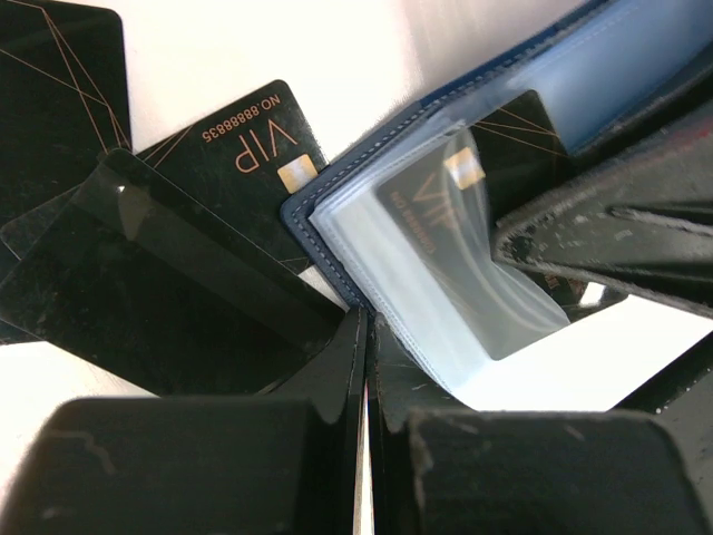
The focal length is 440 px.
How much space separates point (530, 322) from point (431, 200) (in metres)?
0.062

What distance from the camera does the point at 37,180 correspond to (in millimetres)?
108

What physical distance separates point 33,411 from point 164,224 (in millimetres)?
62

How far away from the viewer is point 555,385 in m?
0.198

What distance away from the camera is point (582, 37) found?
0.486ft

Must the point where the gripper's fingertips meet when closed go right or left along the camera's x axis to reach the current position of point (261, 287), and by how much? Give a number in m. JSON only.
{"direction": "left", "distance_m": 0.032}

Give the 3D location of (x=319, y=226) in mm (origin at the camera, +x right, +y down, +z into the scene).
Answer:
(-13, -13, 135)

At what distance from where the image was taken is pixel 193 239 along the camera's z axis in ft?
0.409

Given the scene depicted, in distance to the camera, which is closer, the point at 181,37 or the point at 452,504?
the point at 452,504

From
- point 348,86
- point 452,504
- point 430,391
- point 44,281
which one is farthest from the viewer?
point 348,86

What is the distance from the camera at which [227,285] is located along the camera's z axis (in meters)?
0.131

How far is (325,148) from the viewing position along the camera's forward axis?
0.135 meters

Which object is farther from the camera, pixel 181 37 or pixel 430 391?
pixel 181 37

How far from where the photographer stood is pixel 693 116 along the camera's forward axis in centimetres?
10.5

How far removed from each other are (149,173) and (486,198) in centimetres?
10.1

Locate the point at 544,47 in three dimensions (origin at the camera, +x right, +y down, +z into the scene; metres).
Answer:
(0.063, -0.077, 0.150)

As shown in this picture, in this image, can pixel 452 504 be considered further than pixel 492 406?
No

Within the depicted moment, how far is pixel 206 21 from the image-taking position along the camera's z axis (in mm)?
116

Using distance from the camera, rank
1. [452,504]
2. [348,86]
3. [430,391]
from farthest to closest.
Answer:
[348,86]
[430,391]
[452,504]

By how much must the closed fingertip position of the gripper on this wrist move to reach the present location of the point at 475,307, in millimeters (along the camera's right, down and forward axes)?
(39, -6, 3)

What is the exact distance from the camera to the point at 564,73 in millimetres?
147

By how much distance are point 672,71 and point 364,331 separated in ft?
0.513

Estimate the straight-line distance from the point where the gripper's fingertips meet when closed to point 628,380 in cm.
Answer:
15.7

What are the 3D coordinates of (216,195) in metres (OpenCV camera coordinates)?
(-0.042, -0.021, 0.125)

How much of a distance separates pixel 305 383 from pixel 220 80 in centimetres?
8.7

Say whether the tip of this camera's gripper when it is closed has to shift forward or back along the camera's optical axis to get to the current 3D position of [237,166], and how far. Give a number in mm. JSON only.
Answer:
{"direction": "back", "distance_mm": 23}

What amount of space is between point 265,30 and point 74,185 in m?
0.066
